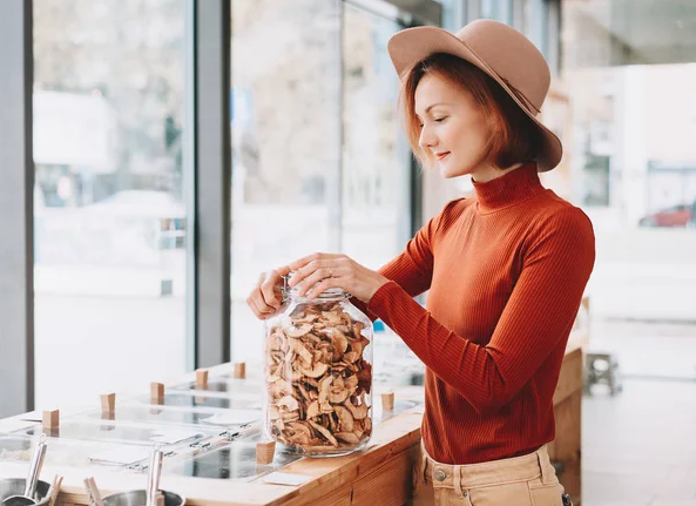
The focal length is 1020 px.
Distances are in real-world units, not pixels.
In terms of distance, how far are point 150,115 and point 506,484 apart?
2403 mm

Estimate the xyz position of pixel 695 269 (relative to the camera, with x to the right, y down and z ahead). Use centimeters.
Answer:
(271, 13, 799)

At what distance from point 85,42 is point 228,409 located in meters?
1.60

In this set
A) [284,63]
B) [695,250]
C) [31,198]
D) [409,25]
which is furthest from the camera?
[695,250]

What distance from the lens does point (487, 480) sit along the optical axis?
70.6 inches

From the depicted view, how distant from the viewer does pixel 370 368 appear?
5.83 feet

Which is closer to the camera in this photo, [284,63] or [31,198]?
[31,198]

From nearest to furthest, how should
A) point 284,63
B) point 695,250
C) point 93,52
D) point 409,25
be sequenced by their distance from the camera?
point 93,52, point 284,63, point 409,25, point 695,250

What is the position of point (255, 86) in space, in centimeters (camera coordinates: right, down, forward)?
(-41, -74, 454)

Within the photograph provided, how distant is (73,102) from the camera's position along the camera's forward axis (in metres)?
3.29

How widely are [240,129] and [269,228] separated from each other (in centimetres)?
51

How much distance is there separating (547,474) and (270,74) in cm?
316

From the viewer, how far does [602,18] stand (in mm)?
8386

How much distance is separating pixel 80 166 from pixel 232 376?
1.02m

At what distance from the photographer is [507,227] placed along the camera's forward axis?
5.91 feet

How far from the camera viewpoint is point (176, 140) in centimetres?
388

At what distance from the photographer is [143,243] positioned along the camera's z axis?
377cm

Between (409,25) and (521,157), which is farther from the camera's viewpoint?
(409,25)

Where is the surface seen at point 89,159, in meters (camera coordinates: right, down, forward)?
(-0.86, -0.31, 3.42)

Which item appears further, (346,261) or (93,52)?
(93,52)

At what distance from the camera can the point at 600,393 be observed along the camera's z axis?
7681 mm

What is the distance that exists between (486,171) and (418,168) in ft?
14.2

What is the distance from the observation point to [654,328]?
812 cm
